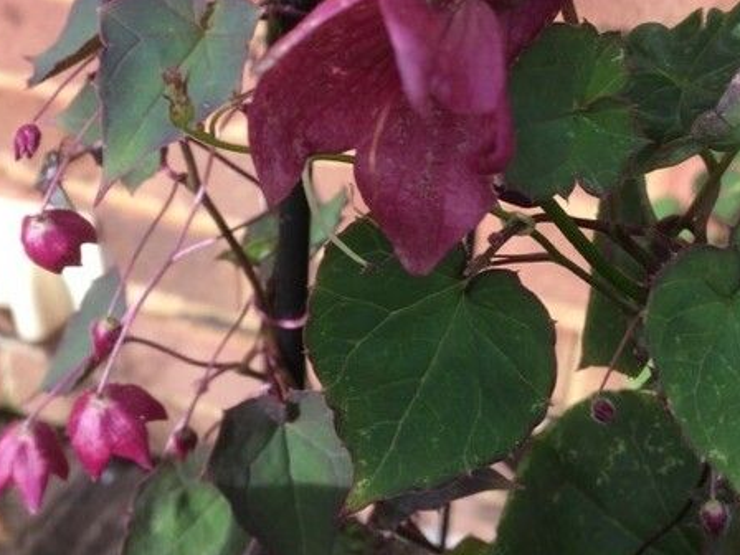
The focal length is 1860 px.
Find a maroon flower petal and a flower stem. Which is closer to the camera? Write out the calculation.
Maroon flower petal: at (321, 90), depth ≈ 30.3 cm
Flower stem: at (592, 251), depth ≈ 37.3 cm
Compare the depths: 30.3 < 37.3
Closer: maroon flower petal
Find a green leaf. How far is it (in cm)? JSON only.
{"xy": [425, 364], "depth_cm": 35.4}
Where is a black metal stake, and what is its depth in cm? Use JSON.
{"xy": [294, 0], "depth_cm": 38.7}
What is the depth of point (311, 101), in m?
0.305
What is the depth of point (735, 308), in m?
0.341
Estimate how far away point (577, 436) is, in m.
0.429
